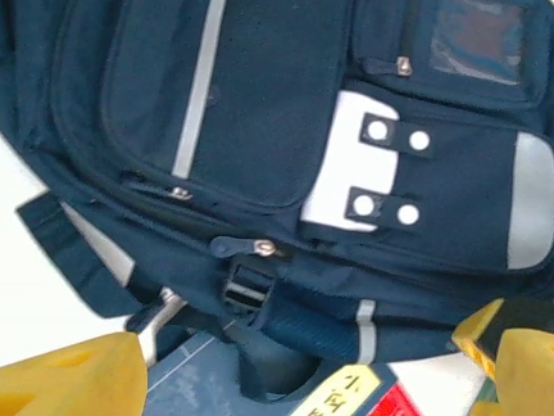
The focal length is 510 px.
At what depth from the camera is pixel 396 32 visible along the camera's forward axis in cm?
39.0

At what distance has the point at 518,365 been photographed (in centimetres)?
8.4

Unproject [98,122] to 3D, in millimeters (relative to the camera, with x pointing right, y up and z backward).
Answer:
(-105, 50, -300)

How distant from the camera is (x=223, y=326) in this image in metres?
0.35

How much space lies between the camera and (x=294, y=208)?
349mm

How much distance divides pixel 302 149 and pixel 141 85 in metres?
0.11

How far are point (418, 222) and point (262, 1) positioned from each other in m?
0.20

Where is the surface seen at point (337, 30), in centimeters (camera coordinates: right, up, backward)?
(4.6, 13.5, -37.2)

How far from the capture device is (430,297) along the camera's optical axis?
0.36 m

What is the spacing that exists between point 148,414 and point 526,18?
0.42m

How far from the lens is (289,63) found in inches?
13.71

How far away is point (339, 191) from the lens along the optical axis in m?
0.36

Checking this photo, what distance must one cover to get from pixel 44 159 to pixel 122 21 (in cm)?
9.8

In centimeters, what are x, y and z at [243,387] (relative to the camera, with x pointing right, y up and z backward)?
(-2.2, -12.1, -35.4)

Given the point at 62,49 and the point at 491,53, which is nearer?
the point at 62,49

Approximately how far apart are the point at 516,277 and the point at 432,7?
8.87 inches

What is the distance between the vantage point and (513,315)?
11.18 inches

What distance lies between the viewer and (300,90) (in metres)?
0.35

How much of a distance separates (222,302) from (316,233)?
7.9cm
